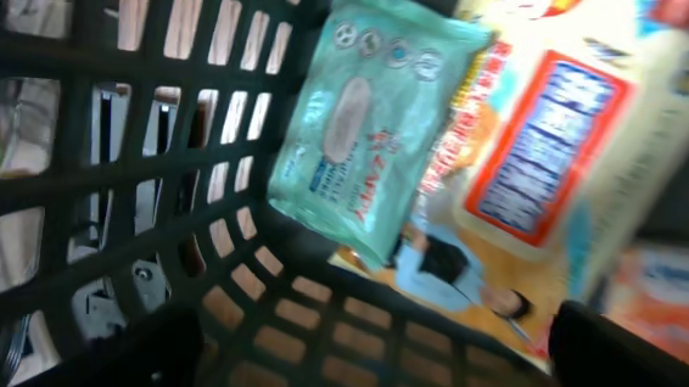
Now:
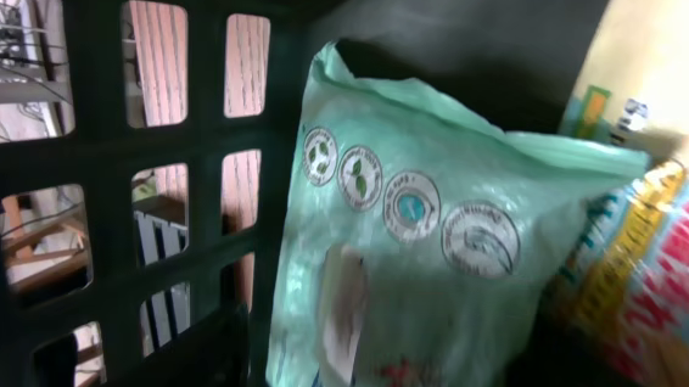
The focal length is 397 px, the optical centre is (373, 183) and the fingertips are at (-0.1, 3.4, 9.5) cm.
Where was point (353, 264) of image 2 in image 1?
[361, 84]
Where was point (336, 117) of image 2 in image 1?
[356, 15]
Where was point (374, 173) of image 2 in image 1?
[379, 40]
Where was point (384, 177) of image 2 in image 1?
[385, 41]
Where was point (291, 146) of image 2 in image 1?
[311, 33]
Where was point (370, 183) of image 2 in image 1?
[377, 44]
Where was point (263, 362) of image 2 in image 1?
[263, 171]
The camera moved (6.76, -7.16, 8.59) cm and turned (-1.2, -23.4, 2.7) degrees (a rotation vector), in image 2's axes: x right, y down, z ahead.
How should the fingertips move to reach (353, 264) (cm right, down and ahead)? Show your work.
In image 1: (361, 84)
Lens distortion: small
With the camera's turn undone = (361, 84) rotated by (1.2, 23.4, -2.7) degrees = (526, 64)
Disparity in y = 64 − 264 = -200 px
Pixels from centre = 64 − 183 = -119 px
Depth = (focal length × move down − pixels from centre × move ahead) ÷ disparity = (397 × (-7.16) − (-119) × 8.59) ÷ (-200) = (-2842.52 − (-1022.21)) ÷ (-200) = -1820.31 ÷ (-200) = 9.1 cm
Right of the camera = (x − centre x) × depth ÷ focal length = (353 − 373) × 9.1 ÷ 397 = -0.5 cm
Down from the camera = (y − centre y) × depth ÷ focal length = (264 − 183) × 9.1 ÷ 397 = 1.9 cm
Offset = (right, down, depth) − fingertips = (-0.5, 1.9, 9.1) − (-0.1, 3.4, 9.5) = (-0.4, -1.5, -0.4) cm
Would closing now pinch that exact spot? maybe
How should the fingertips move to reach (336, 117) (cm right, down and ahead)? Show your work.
In image 1: (356, 15)
Lens distortion: small
With the camera's turn undone = (356, 15) rotated by (1.2, 23.4, -2.7) degrees = (516, -9)
Disparity in x = 516 − 336 = 180 px
Pixels from centre = 516 − 373 = 143 px
Depth = (focal length × move right − pixels from centre × move ahead) ÷ disparity = (397 × 6.76 − 143 × 8.59) ÷ 180 = (2683.72 − 1228.37) ÷ 180 = 1455.35 ÷ 180 = 8.1 cm
Right of the camera = (x − centre x) × depth ÷ focal length = (336 − 373) × 8.1 ÷ 397 = -0.8 cm
Down from the camera = (y − centre y) × depth ÷ focal length = (117 − 183) × 8.1 ÷ 397 = -1.3 cm
Offset = (right, down, depth) − fingertips = (-0.8, -1.3, 8.1) − (-0.1, 3.4, 9.5) = (-0.7, -4.7, -1.4) cm
Would closing now pinch that exact spot? no
